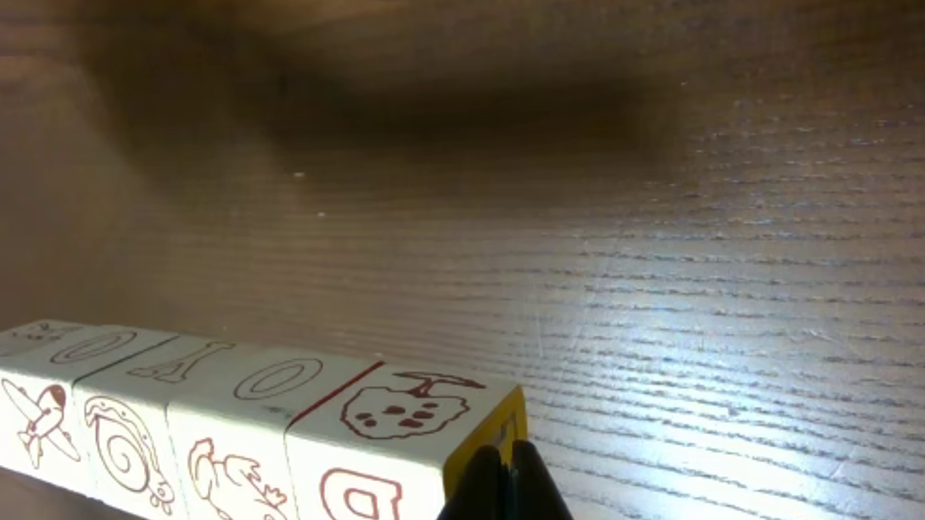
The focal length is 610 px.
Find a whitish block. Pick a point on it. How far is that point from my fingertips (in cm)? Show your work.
Where the fingertips would meet: pixel (486, 495), depth ≈ 9.5 cm
Whitish block: pixel (8, 376), depth ≈ 14.4 cm
Forward = object depth - fingertip depth = 14.4 - 9.5 = 4.9 cm
Right of the fingertips ≈ -11.5 cm
Down from the fingertips ≈ -1.0 cm
Straight-line distance = sqrt(forward^2 + right^2 + down^2) = sqrt(4.9^2 + (-11.5)^2 + (-1.0)^2) = 12.5 cm
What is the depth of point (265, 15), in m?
0.218
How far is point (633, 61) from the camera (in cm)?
16.2
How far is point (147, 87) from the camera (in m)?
0.259
